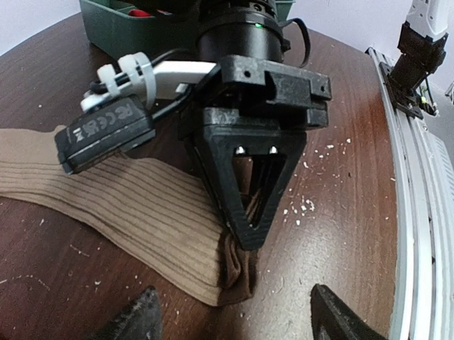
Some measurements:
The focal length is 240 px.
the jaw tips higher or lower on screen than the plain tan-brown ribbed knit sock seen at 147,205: Lower.
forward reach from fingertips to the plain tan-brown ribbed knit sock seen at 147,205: 0.08 m.
